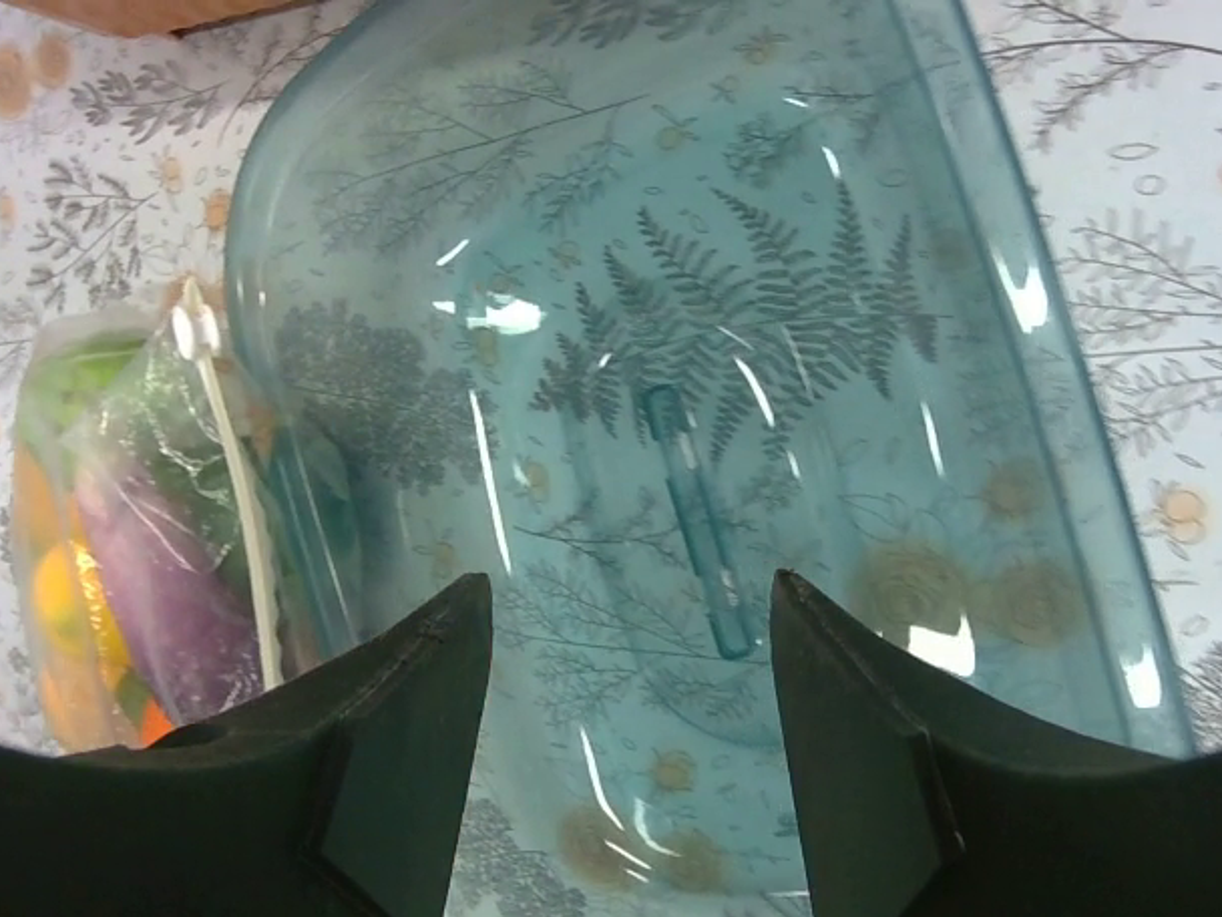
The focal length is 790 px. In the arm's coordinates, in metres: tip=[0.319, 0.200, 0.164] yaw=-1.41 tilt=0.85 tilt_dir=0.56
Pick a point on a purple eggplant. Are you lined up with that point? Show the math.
Purple eggplant: at (187, 628)
Where the gripper would land, going straight down: (804, 503)
Offset right in the image ≈ -0.188 m
Offset up in the image ≈ -0.040 m
Image right, in the arm's axes = (cos(yaw), sin(yaw)) = (cos(-1.41), sin(-1.41)) = (0.160, -0.987)
Image up, in the arm's axes = (-sin(yaw), cos(yaw)) = (0.987, 0.160)
Move = offset right × image right + offset up × image up = -0.188 × (0.160, -0.987) + (-0.040) × (0.987, 0.160) = (-0.070, 0.179) m
New position = tip + move = (0.319, 0.200) + (-0.070, 0.179) = (0.249, 0.379) m
Length of the move = √((-0.070)² + 0.179²) = 0.192 m
Lined up (within 0.02 m)? 0.192 ≥ 0.02, so no
